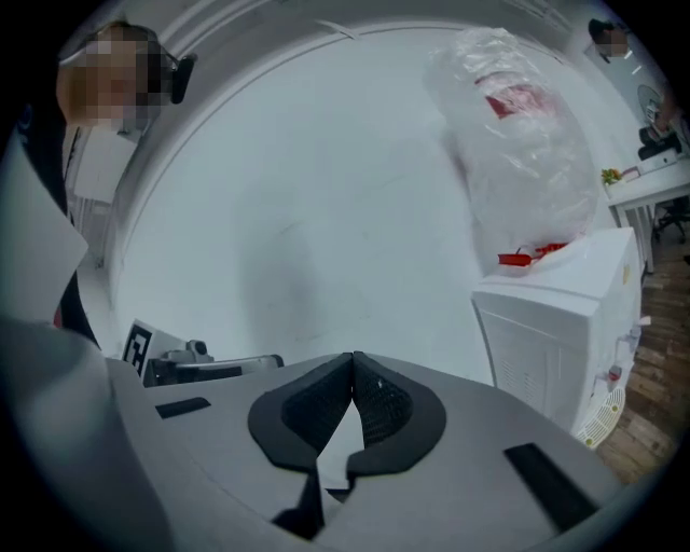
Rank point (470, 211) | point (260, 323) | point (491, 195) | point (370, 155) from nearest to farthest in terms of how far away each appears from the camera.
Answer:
point (491, 195) → point (470, 211) → point (370, 155) → point (260, 323)

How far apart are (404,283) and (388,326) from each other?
4.35 inches

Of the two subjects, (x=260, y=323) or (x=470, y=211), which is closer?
(x=470, y=211)

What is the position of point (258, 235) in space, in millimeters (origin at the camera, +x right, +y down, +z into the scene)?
(-262, -114, 425)

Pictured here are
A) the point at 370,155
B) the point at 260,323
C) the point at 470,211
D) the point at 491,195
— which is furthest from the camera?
the point at 260,323

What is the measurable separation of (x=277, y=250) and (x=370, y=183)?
11.77 inches

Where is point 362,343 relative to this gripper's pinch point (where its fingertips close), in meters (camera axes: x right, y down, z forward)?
(0.040, 0.117, 0.280)

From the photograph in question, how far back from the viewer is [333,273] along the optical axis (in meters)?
0.396

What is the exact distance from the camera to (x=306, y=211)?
404 mm

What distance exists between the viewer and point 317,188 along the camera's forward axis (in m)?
0.399

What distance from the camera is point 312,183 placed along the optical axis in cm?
40.1

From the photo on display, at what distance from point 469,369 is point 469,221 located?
1.261ft

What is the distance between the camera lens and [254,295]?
0.429 m

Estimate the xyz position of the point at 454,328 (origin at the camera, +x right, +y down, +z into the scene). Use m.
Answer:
(0.258, 0.131, 0.351)

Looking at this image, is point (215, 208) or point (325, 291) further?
point (215, 208)

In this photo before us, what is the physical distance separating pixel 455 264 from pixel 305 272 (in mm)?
369

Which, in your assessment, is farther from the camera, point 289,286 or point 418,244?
point 289,286

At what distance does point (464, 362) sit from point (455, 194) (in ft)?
1.420

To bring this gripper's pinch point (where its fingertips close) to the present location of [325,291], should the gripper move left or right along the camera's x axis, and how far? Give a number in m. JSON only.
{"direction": "left", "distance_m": 0.054}

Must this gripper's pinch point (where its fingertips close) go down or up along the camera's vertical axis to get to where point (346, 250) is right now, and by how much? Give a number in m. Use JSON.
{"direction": "up", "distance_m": 0.112}

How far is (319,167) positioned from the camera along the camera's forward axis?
1.302 ft

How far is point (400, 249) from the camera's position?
0.371 metres

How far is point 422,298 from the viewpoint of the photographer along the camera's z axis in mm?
365

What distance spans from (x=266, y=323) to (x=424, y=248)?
0.463 m

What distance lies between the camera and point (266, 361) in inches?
5.56

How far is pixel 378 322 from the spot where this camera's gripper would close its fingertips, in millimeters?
292

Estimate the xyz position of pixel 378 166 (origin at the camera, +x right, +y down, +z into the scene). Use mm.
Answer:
(76, -282, 374)
